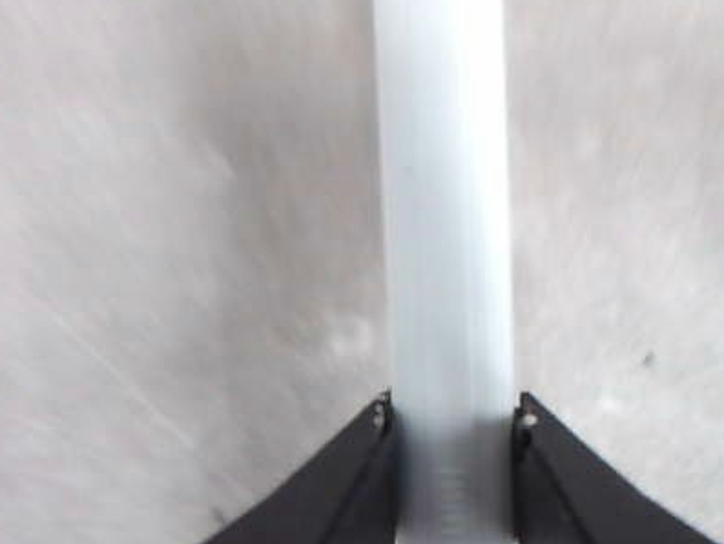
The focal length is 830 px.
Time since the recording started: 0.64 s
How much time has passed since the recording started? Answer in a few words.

0.64 s

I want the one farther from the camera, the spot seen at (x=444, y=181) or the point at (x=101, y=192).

point at (x=101, y=192)

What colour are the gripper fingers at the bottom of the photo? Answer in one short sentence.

The gripper fingers are black.

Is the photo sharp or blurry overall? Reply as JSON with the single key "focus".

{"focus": "blurry"}

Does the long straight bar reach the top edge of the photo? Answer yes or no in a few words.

Yes, it does.

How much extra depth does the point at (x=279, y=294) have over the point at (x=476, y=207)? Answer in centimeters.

16.0

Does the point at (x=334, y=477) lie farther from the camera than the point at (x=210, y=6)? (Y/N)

N

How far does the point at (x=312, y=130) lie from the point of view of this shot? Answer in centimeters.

28.7

